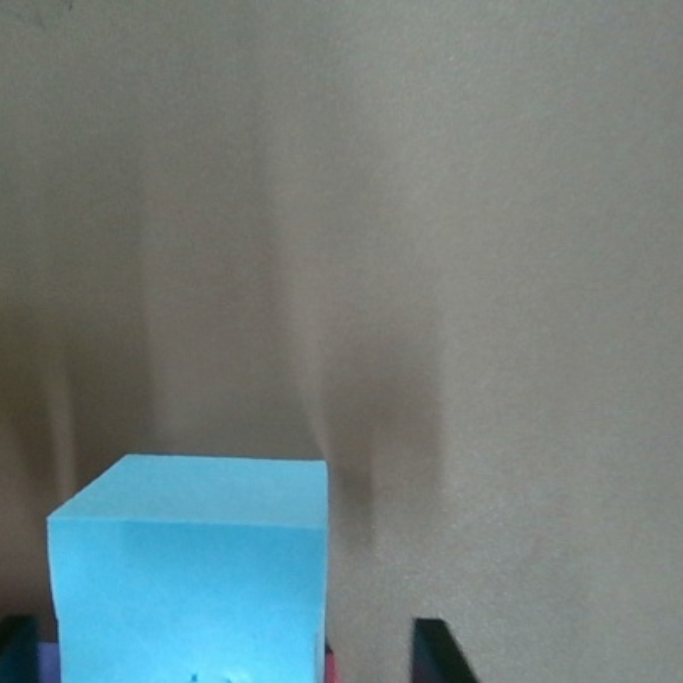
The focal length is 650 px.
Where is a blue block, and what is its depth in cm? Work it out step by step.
Position in the image: (190, 559)
Edge pixels: (60, 619), (322, 626)
Apparent span = sqrt((322 - 60)^2 + (626 - 619)^2) = 262 px
Actual span ≈ 5.3 cm
Depth = focal length * actual span / apparent span = 650 * 5.3 / 262 = 13.1 cm
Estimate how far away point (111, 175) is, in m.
0.179
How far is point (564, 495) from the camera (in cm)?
18.3
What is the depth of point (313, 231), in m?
0.177
